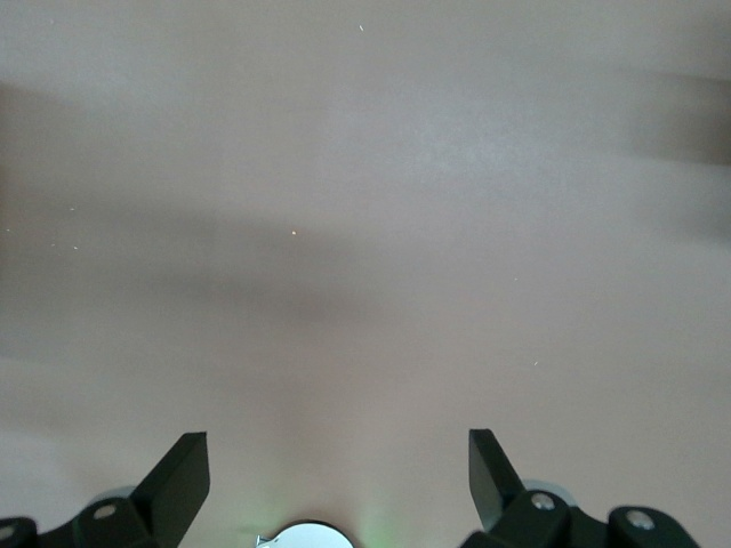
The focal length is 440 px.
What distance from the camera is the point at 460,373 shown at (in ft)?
2.114

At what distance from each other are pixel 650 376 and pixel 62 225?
0.868m

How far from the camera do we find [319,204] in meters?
0.599

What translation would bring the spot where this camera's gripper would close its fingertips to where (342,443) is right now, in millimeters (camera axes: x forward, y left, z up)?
(513, 29, -198)

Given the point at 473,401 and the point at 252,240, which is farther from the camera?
the point at 473,401

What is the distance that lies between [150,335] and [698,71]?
0.815 metres

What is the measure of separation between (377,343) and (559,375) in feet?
0.879

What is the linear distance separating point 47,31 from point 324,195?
0.411m

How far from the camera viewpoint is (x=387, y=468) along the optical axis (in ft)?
2.242

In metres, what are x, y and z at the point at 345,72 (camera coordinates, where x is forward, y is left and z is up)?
(0.561, 0.029, 0.259)

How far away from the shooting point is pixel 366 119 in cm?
57.2

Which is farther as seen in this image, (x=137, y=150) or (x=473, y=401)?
(x=473, y=401)

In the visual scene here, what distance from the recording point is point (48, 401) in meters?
0.681

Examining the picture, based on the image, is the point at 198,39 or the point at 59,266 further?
the point at 59,266

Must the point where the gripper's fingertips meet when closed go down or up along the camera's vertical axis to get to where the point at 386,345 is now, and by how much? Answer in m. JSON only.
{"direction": "down", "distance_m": 0.041}

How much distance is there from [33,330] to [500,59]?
76.2 cm

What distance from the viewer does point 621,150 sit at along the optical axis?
0.568 m

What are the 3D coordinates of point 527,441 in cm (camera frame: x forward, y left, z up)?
(66.4, -24.0, -25.0)

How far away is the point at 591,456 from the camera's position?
66.5cm

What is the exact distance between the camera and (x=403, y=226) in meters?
0.601

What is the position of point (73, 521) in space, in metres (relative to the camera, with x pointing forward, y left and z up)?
(0.102, 0.069, -0.057)

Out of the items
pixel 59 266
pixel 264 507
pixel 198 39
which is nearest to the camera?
pixel 198 39

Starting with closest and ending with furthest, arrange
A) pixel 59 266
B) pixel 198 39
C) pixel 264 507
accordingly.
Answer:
pixel 198 39
pixel 59 266
pixel 264 507

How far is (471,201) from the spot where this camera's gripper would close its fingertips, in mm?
478

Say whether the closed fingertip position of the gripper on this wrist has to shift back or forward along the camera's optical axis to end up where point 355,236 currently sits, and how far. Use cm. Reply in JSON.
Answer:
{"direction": "forward", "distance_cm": 44.2}

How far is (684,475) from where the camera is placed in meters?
0.666

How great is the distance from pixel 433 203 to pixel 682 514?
2.037 ft
